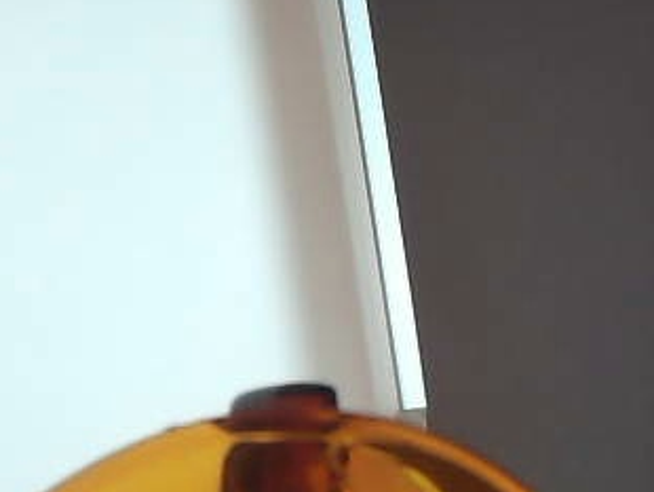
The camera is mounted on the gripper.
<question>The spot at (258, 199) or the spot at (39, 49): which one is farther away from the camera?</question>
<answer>the spot at (258, 199)</answer>
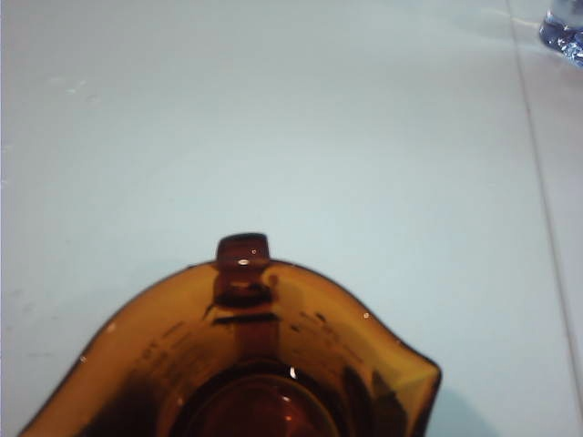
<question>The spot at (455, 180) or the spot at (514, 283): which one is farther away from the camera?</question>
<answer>the spot at (455, 180)</answer>
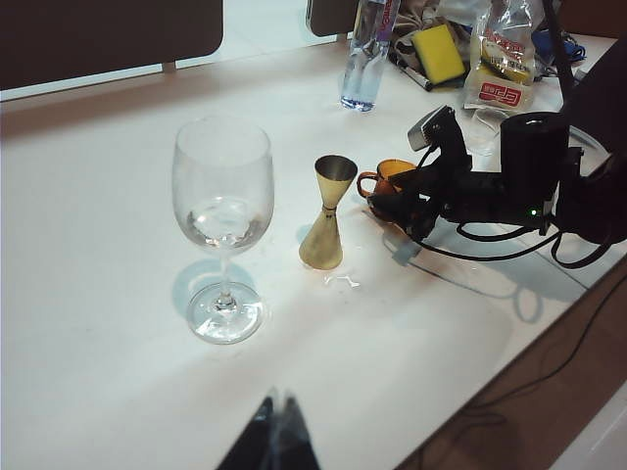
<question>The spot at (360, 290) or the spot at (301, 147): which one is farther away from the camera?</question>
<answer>the spot at (301, 147)</answer>
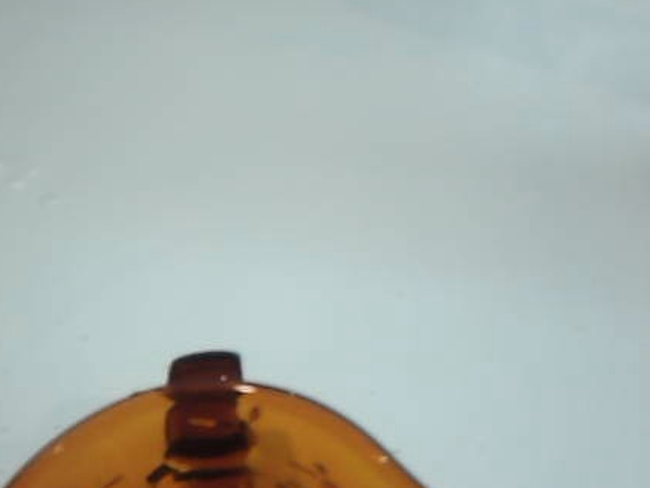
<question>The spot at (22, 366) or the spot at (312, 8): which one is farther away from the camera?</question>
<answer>the spot at (312, 8)</answer>
